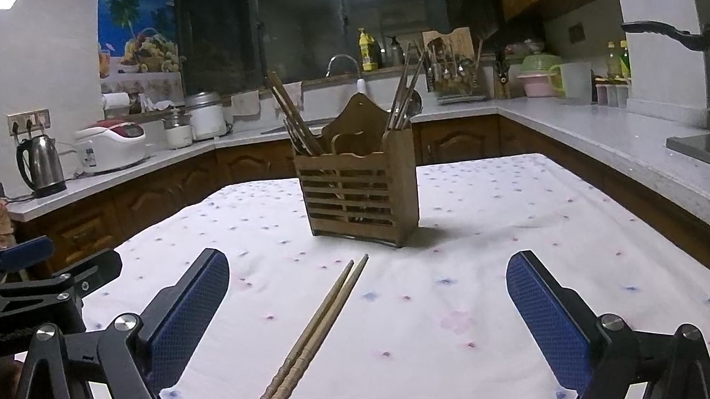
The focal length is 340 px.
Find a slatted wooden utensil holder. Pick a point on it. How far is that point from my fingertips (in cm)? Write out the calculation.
Where the fingertips would meet: pixel (368, 246), depth ≈ 12.9 cm
Slatted wooden utensil holder: pixel (365, 194), depth ≈ 40.1 cm
Forward = object depth − fingertip depth = 40.1 − 12.9 = 27.2 cm
Right of the fingertips ≈ -0.1 cm
Down from the fingertips ≈ 1.2 cm
Total distance = √(forward² + right² + down²) = √(27.2² + (-0.1)² + 1.2²) = 27.2 cm
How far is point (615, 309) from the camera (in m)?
0.188
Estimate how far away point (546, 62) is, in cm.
157.5
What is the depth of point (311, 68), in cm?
222.4
